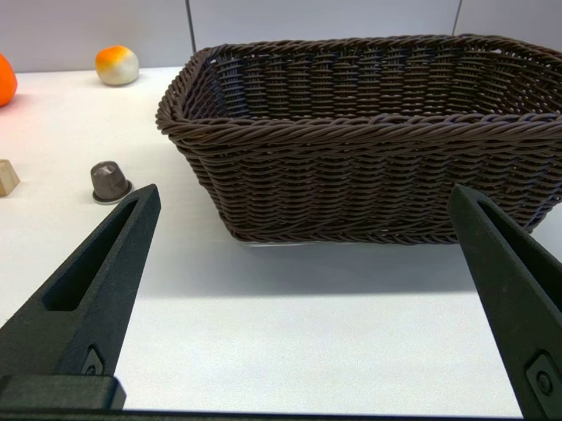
[request] how far away is the point at <278, 107> from the camera in this shot
A) 0.766 m
B) 0.386 m
C) 3.024 m
D) 1.522 m
[reply] B)
[request] Can you tell how far the point at <443, 59> is from the camera?
A) 0.353 m
B) 0.202 m
C) 1.076 m
D) 0.616 m
[reply] A)
[request] Need the farther of the point at <353, 252> and the point at <139, 252> from the camera.
A) the point at <139, 252>
B) the point at <353, 252>
[reply] B)
[request] What margin of depth does the point at <226, 246> have over the point at <551, 349>?
A) 0.135 m
B) 0.400 m
C) 0.689 m
D) 0.232 m
[reply] D)
[request] What depth would a depth sensor at the camera report for the point at <45, 111>?
A) 0.503 m
B) 0.336 m
[reply] A)
